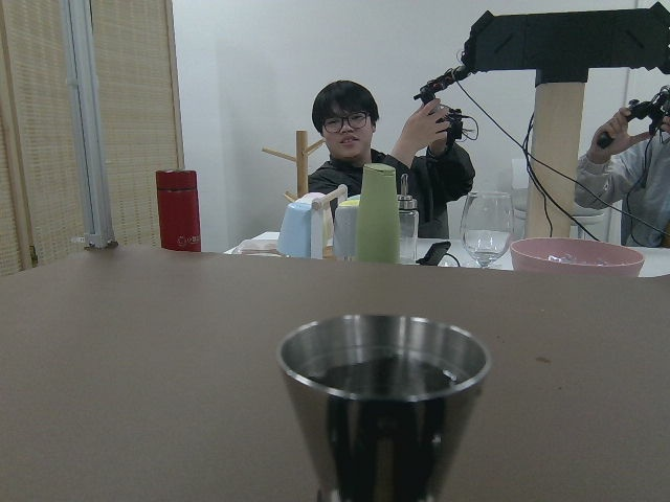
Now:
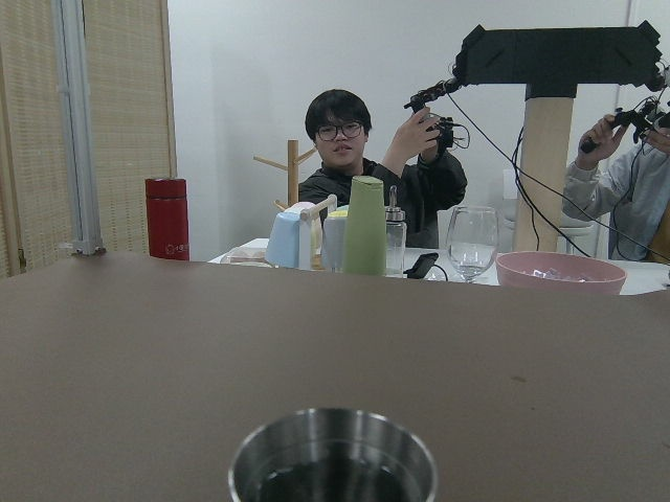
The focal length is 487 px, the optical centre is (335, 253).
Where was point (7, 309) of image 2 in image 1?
[23, 300]
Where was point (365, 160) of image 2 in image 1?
[373, 151]
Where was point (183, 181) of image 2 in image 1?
[193, 173]
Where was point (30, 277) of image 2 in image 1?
[44, 270]
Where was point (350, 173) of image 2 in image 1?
[358, 164]
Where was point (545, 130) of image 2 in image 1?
[557, 115]
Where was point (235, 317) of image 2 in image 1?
[251, 305]
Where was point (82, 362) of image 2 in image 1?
[100, 350]
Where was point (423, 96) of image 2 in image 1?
[432, 87]
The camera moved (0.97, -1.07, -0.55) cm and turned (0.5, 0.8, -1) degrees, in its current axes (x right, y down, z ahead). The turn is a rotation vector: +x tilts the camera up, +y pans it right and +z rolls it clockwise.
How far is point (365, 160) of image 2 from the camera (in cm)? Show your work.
Match in image 1: (373, 151)
Lens distortion: small
With the camera's turn undone = (373, 151) rotated by (-0.5, -0.8, 1) degrees = (368, 156)
Shift in y = 156 - 160 = -4 px, too small to triangulate
Depth: about 160.2 cm
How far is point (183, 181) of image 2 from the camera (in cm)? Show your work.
Match in image 1: (193, 173)
Lens distortion: small
With the camera's turn undone = (193, 173) rotated by (-0.5, -0.8, 1) degrees = (187, 175)
Shift in y = 175 - 181 = -6 px, too small to triangulate
Depth: about 78.8 cm
